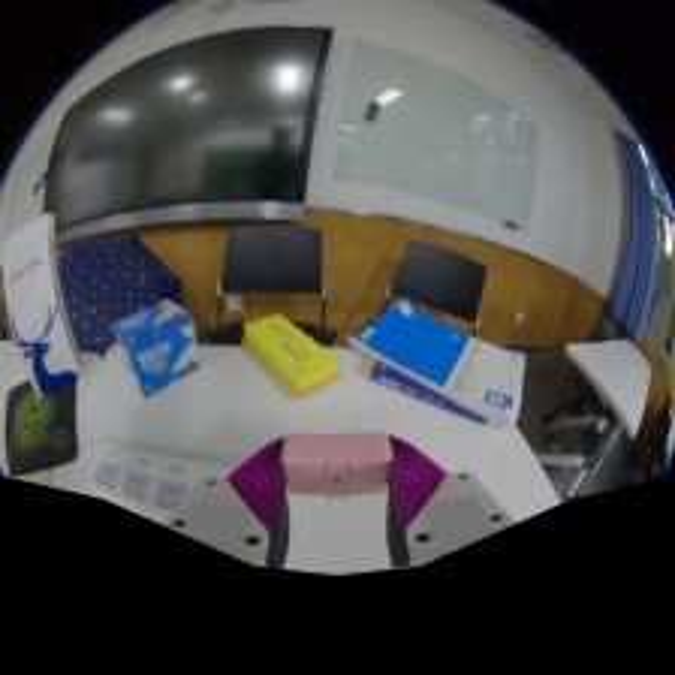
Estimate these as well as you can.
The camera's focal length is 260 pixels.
Guess how far the yellow box @ <290, 357> is from the lens. No need to be exact.

Maybe 37 cm.

Depth comparison between the pink box @ <326, 465> and the whiteboard @ <447, 140>: which is farther?

It's the whiteboard.

Is the yellow box @ <290, 357> small enough across to fit a 10 cm opening? Return a boolean.

True

What depth would a depth sensor at the camera report for the blue box @ <158, 342>? No need to be exact.

Its depth is about 29 cm.

